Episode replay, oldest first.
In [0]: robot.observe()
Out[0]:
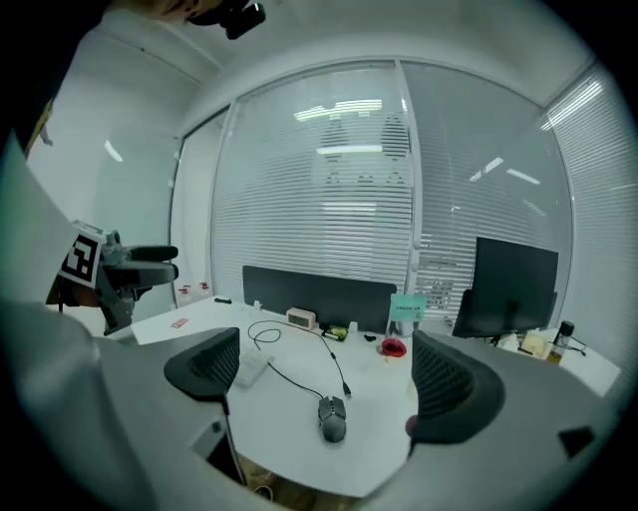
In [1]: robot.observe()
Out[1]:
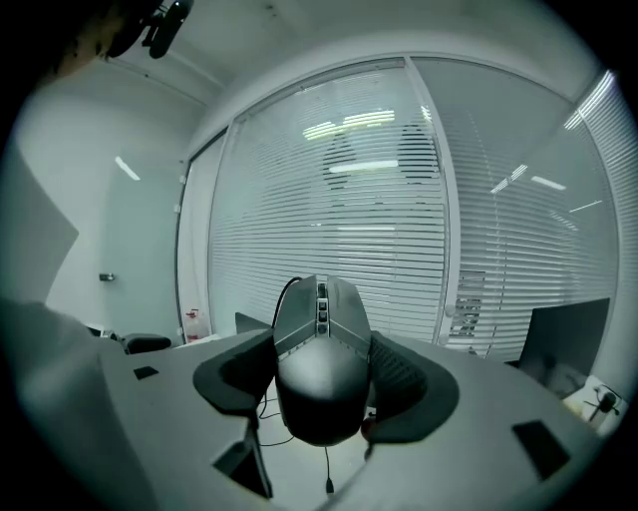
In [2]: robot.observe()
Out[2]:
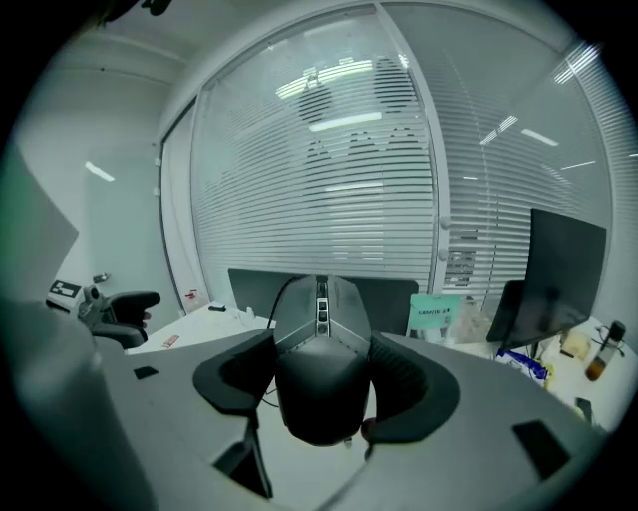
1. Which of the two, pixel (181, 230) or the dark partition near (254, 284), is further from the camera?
Pixel (181, 230)
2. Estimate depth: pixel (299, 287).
Around 0.118m
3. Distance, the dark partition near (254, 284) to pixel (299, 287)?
Around 0.580m
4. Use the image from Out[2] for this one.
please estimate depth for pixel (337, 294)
Around 0.111m
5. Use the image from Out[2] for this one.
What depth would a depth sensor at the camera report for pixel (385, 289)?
Around 0.421m
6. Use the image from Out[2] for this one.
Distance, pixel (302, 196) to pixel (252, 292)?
Around 0.470m
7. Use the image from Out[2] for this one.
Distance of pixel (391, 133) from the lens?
Around 0.354m
